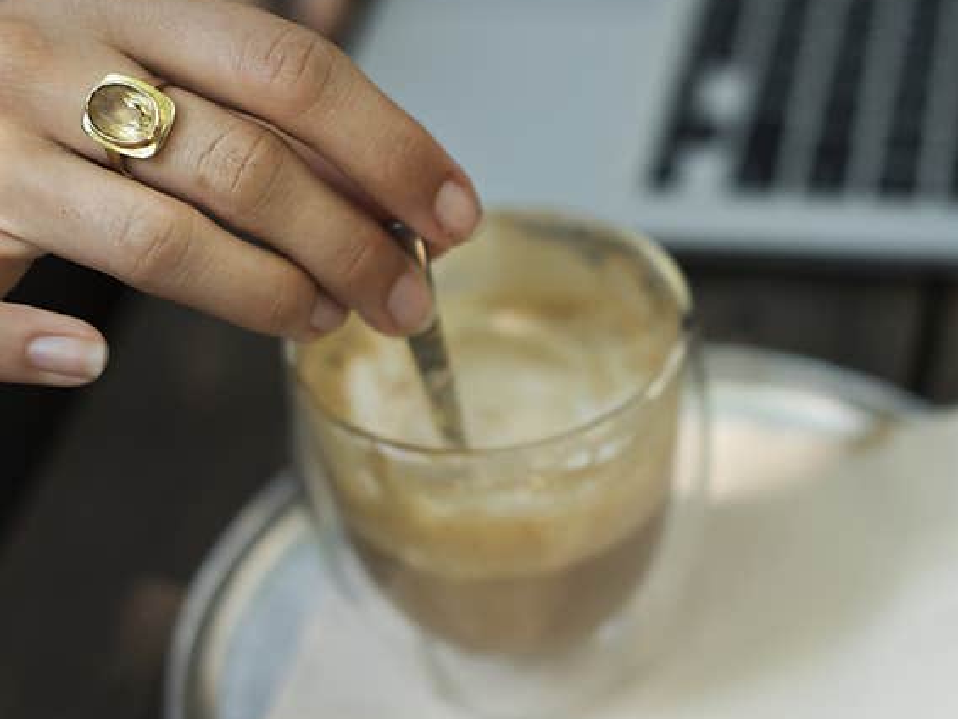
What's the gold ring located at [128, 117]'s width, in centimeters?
approximately 1.7 cm
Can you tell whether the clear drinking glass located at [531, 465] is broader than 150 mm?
no
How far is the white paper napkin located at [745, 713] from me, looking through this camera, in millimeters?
approximately 516 mm
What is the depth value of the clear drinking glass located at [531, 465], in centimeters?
approximately 46.8 cm
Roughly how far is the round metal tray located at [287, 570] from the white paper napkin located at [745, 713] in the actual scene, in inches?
approximately 4.8 in
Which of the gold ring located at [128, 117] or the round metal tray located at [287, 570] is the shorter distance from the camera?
the gold ring
